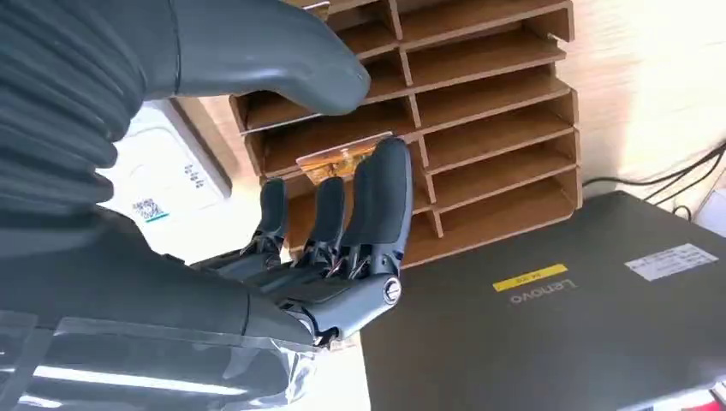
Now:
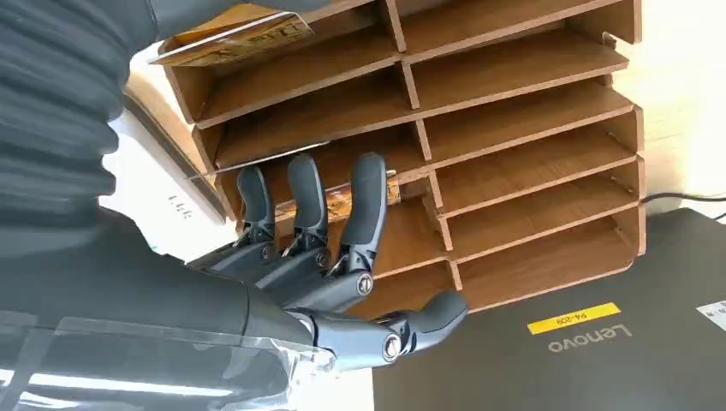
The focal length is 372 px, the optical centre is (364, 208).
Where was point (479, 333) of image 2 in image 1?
[452, 293]
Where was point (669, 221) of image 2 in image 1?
[605, 199]
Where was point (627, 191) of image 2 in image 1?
[567, 157]
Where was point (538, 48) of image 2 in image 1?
[500, 43]
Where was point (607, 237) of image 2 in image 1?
[554, 195]
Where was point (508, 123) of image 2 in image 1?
[479, 101]
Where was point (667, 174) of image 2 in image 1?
[604, 160]
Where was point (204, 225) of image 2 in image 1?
[214, 199]
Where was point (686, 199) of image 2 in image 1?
[619, 182]
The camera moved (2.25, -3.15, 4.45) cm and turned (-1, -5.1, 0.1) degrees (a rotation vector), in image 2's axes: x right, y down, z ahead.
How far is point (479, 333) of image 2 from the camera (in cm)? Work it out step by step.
Match in image 1: (452, 293)
Lens distortion: small
Corrected for the turn = (452, 293) rotated by (1, 5.1, -0.1) degrees = (488, 288)
Parallax in y = 288 - 333 = -45 px
Pixels from centre = 288 - 208 = 80 px
Depth = (focal length · move down - pixels from centre · move ahead) / parallax = (372 · (-3.15) - 80 · 4.45) / (-45) = (-1171.8 - 356) / (-45) = -1527.8 / (-45) = 34.0 cm
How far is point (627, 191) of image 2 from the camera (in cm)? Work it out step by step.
Match in image 1: (567, 157)
Lens distortion: small
Corrected for the turn = (567, 157) rotated by (1, 5.1, -0.1) degrees = (613, 147)
Parallax in y = 147 - 191 = -44 px
Pixels from centre = 147 - 208 = -61 px
Depth = (focal length · move down - pixels from centre · move ahead) / parallax = (372 · (-3.15) - (-61) · 4.45) / (-44) = (-1171.8 - (-271.45)) / (-44) = -900.35 / (-44) = 20.5 cm
